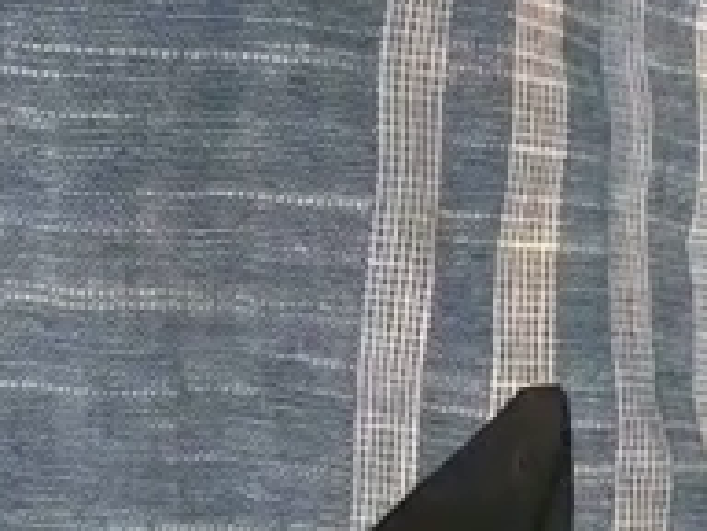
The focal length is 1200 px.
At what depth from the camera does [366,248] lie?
0.145m

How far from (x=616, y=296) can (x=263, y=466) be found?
0.050 m

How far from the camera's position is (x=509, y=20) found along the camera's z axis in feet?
0.486

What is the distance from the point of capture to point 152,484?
0.148 metres

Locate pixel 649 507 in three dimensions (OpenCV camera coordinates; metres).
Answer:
(0.039, 0.032, 0.154)

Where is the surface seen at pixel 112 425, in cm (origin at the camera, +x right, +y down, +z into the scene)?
(-2.8, 1.9, 14.7)

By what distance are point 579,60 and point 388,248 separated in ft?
0.120

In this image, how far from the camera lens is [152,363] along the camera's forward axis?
0.479 ft

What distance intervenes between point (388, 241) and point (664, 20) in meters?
0.052

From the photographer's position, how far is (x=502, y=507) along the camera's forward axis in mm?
79

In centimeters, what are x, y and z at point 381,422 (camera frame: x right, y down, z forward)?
(0.4, 1.9, 14.8)

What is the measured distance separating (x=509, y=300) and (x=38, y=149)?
0.058 meters

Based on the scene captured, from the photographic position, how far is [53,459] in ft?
0.481

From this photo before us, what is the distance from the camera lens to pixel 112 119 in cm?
14.0

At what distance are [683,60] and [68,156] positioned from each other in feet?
0.273

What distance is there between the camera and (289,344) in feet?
0.481

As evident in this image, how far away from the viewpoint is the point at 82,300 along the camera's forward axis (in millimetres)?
144

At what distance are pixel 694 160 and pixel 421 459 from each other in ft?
0.185
